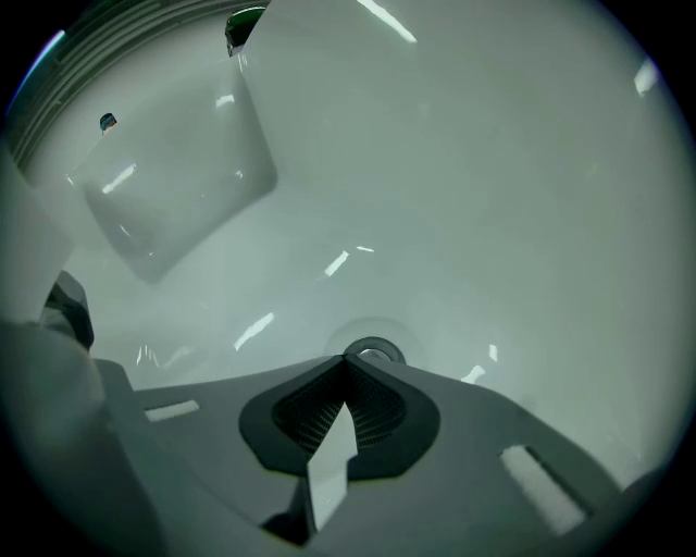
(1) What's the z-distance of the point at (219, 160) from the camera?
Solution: It's roughly 32.6 cm from the lens.
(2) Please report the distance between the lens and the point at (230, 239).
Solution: Somewhere near 36.7 cm.
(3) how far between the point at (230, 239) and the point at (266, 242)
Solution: I get 10.6 cm.
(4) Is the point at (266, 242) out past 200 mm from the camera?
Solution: yes
